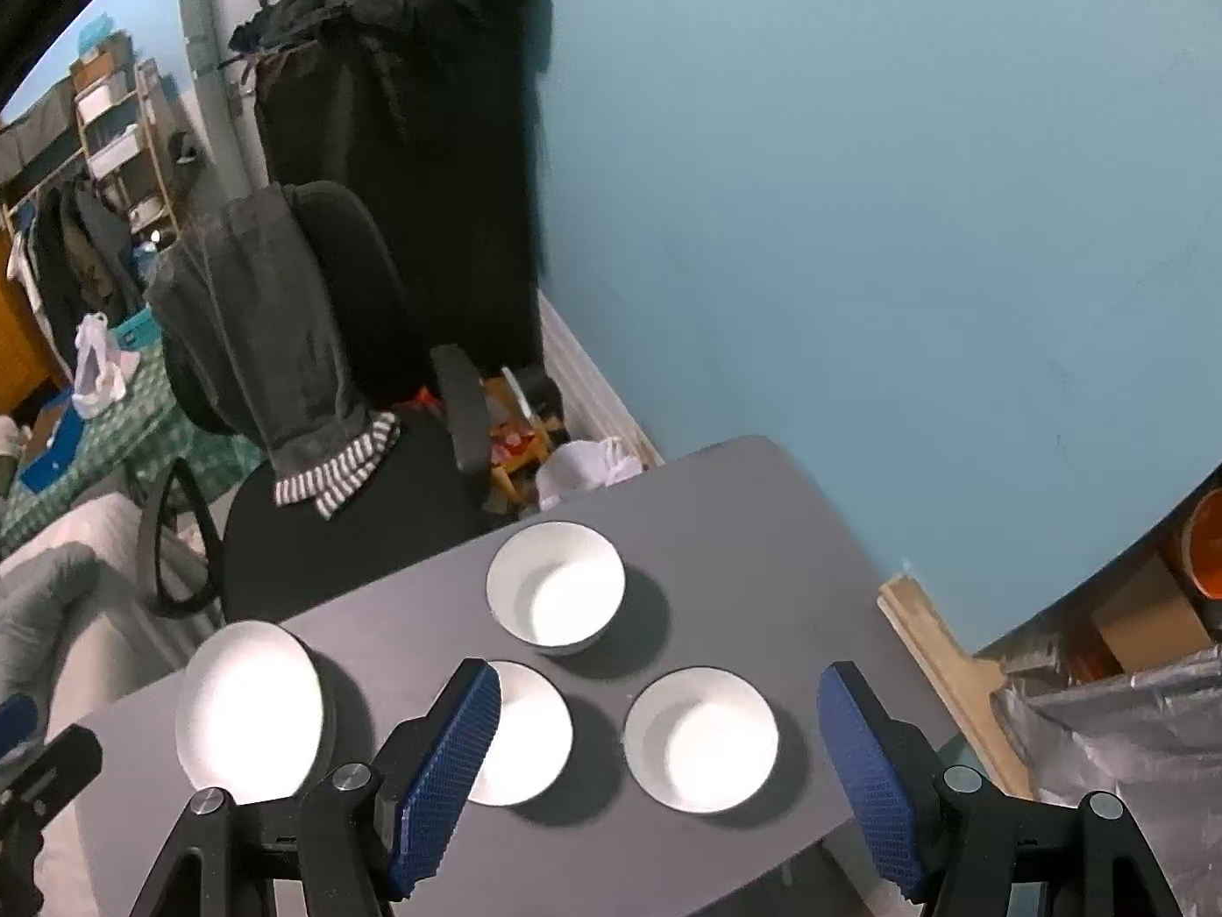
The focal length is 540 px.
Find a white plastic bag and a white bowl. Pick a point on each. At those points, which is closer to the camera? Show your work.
White plastic bag: at (582, 465), depth ≈ 88.4 cm
White bowl: at (699, 734), depth ≈ 37.2 cm
Comparison: 37.2 < 88.4
Closer: white bowl
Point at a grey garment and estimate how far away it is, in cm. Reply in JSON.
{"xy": [236, 299], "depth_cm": 54.8}
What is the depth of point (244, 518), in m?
0.678
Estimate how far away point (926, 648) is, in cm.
39.9
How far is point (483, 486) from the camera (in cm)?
61.0
